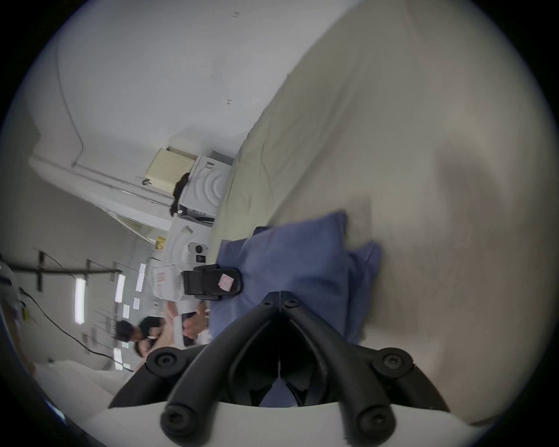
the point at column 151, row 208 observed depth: 5.9 feet
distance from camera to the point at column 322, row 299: 0.4 feet
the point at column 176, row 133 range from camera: 4.2 feet
